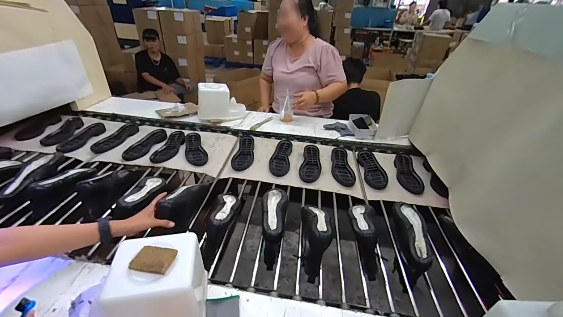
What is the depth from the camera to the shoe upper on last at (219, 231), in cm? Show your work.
Opposite edges: (236, 196), (204, 267)
True size across the line of sight: about 23.4 cm
Size in pixels = sqrt((236 - 204)^2 + (267 - 196)^2) = 78 px
Focal length: about 250 px
Distance from the camera = focal length * true size / size in pixels = 250 * 23.4 / 78 = 75.0 cm
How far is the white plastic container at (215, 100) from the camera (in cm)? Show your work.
Opposite edges: (213, 83), (213, 118)
True size across the line of sight: about 19.0 cm
Size in pixels = 118 - 83 = 35 px
Distance from the camera = focal length * true size / size in pixels = 250 * 19.0 / 35 = 135.7 cm
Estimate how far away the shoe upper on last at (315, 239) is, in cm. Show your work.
Opposite edges: (313, 205), (313, 283)
True size across the line of sight: about 22.1 cm
Size in pixels = 283 - 205 = 78 px
Distance from the camera = focal length * true size / size in pixels = 250 * 22.1 / 78 = 70.8 cm
